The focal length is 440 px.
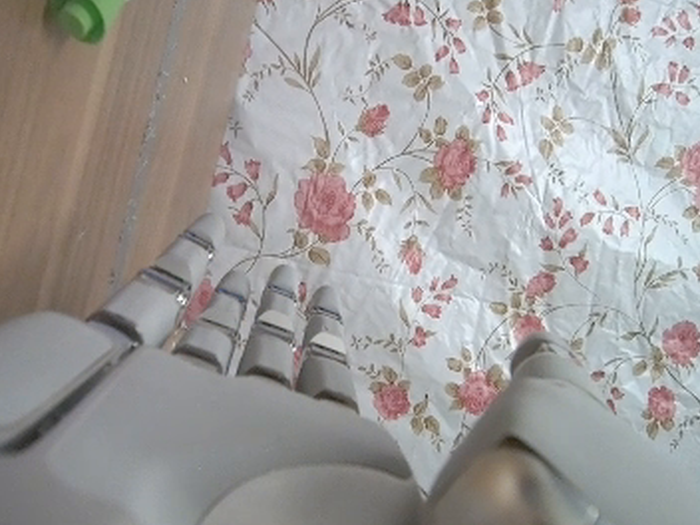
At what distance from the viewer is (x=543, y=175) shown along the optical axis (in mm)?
619

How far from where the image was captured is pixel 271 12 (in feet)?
1.777

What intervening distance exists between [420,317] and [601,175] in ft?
1.003

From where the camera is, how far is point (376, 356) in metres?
0.576

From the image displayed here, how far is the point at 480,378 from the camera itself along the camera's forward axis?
60.7 cm

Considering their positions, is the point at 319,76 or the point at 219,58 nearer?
the point at 219,58

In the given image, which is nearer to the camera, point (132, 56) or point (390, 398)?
point (132, 56)

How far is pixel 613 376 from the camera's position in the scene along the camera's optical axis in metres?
0.650

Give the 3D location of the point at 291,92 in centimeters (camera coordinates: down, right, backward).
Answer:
(-19.5, -7.5, -54.9)

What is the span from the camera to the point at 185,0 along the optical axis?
10.70 inches

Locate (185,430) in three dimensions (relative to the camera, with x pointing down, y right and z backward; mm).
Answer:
(23, -25, -63)

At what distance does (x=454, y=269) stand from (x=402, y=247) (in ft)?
0.250

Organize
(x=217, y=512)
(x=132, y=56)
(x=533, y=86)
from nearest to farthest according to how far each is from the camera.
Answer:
(x=217, y=512) < (x=132, y=56) < (x=533, y=86)

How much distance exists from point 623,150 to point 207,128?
1.823 feet

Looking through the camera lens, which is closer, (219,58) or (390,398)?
(219,58)

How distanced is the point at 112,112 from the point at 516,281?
0.540 metres

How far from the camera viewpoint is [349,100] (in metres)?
0.566

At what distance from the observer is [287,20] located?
1.792 ft

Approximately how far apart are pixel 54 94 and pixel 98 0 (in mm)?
37

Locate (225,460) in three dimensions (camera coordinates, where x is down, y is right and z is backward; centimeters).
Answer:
(2.7, -1.8, -6.2)

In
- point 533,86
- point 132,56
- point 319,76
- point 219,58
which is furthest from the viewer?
point 533,86

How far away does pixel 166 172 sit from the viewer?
31.5 cm

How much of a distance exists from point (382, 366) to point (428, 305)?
96mm
